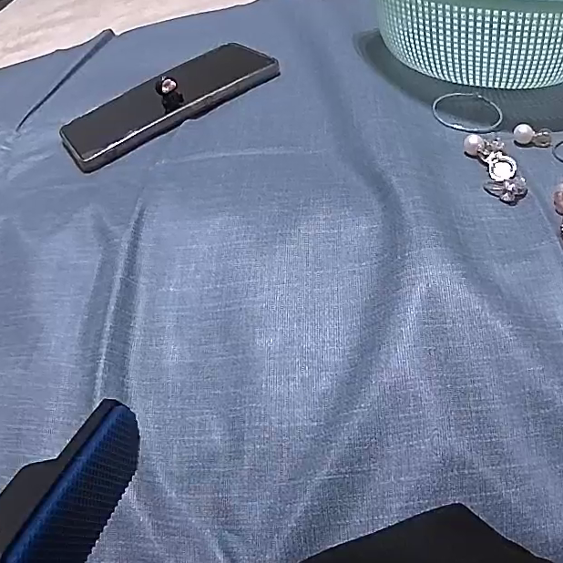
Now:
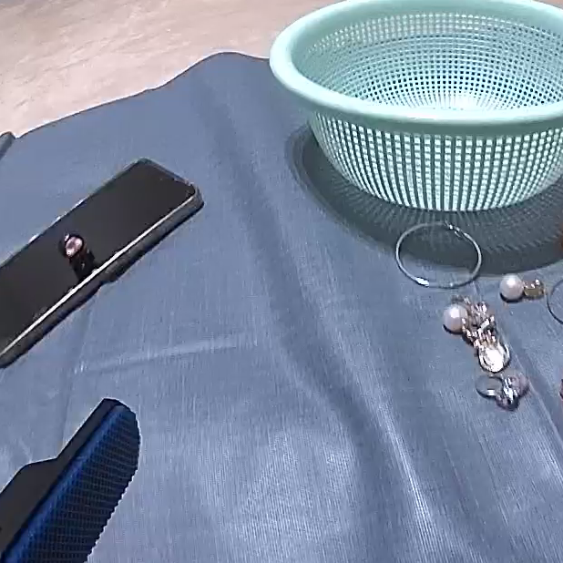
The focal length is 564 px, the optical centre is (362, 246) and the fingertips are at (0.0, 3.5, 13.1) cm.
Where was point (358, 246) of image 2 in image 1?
[403, 99]
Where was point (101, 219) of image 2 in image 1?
[191, 77]
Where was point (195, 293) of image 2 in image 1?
[266, 123]
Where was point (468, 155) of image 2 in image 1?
[497, 27]
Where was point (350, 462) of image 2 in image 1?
[374, 219]
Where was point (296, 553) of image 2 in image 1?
[317, 278]
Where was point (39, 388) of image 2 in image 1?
[123, 178]
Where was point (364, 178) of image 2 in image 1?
[414, 51]
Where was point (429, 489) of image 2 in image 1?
[435, 235]
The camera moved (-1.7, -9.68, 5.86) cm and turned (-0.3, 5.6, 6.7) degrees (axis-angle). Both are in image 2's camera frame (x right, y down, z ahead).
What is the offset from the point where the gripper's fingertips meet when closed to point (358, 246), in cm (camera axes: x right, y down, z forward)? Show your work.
Same point in image 1: (403, 99)
Lens distortion: small
Without the rotation = (403, 99) rotated by (0.3, -5.6, -6.7) degrees = (330, 95)
Parallax in y = 95 − 246 = -151 px
Pixels from centre = 95 − 246 = -151 px
Depth = (focal length × move down − pixels from centre × move ahead) / parallax = (564 × (-9.68) − (-151) × 5.86) / (-151) = (-5459.52 − (-884.86)) / (-151) = -4574.66 / (-151) = 30.3 cm
Right of the camera = (x − centre x) × depth / focal length = (358 − 362) × 30.3 / 564 = -0.2 cm
Down from the camera = (y − centre y) × depth / focal length = (246 − 246) × 30.3 / 564 = 0.0 cm
Offset = (right, down, depth) − fingertips = (-0.2, 0.0, 30.3) − (0.0, 3.5, 13.1) = (-0.2, -3.5, 17.2) cm
Between the fingers? no
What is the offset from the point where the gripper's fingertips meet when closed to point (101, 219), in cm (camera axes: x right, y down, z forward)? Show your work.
Same point in image 1: (191, 77)
Lens distortion: too large to triangulate
Depth ≈ 33.2 cm
Right of the camera ≈ -16.6 cm
Down from the camera ≈ -1.8 cm
Offset = (right, down, depth) − fingertips = (-16.6, -1.8, 33.2) − (0.0, 3.5, 13.1) = (-16.6, -5.3, 20.1) cm
Between the fingers? no
